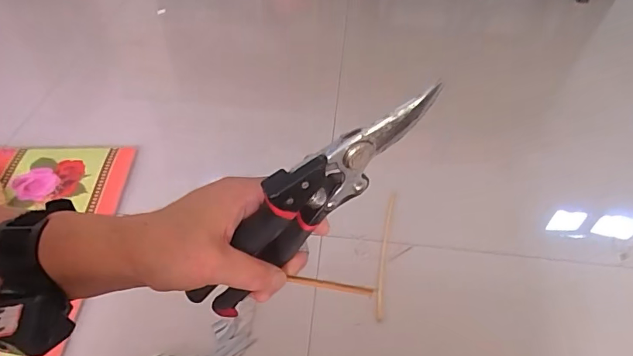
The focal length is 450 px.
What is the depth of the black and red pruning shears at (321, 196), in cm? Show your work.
Opposite edges: (212, 304), (440, 83)
True size across the line of sight ≈ 19.8 cm
Apparent size = √((440 - 212)² + (304 - 83)²) = 318 px
Depth = focal length × true size / apparent size = 450 × 19.8 / 318 = 28.0 cm
